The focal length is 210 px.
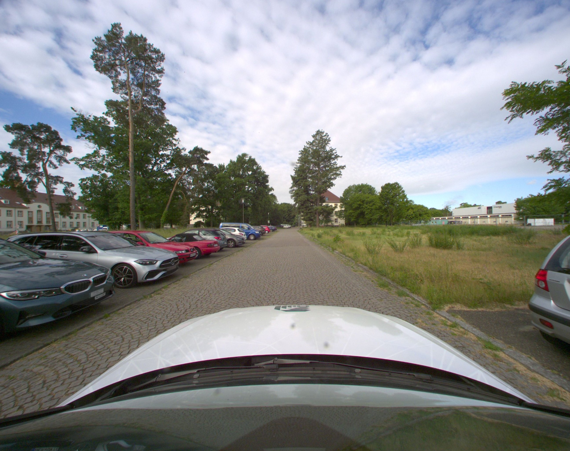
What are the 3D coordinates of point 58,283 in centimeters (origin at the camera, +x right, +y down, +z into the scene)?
(-368, 93, 340)

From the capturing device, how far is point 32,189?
134 ft

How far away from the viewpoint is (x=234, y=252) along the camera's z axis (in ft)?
42.6

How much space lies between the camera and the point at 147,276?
5696 mm

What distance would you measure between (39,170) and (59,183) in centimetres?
445

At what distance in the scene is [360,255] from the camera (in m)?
9.54

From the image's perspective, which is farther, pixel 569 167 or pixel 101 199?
pixel 101 199

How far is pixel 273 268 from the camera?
755 cm

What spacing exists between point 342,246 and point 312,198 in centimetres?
5127

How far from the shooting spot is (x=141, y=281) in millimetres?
5713

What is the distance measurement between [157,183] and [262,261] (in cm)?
4621

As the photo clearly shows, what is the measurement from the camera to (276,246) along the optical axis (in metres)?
15.4

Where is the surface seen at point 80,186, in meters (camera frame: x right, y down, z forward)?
(-58.42, -10.41, 59.76)

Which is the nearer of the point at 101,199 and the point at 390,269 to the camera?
the point at 390,269

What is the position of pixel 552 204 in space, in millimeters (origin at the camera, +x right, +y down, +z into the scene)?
(7450, -545, 6039)

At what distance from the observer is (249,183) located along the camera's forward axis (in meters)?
74.9

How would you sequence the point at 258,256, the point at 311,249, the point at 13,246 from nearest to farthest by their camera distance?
the point at 13,246, the point at 258,256, the point at 311,249

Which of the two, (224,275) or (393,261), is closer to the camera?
(224,275)

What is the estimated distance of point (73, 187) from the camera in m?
44.4

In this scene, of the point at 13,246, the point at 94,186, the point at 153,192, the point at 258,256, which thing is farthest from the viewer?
the point at 94,186

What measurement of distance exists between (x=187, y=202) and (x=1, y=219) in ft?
257

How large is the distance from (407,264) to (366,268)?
1238 mm

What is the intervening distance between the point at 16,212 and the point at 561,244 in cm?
12403
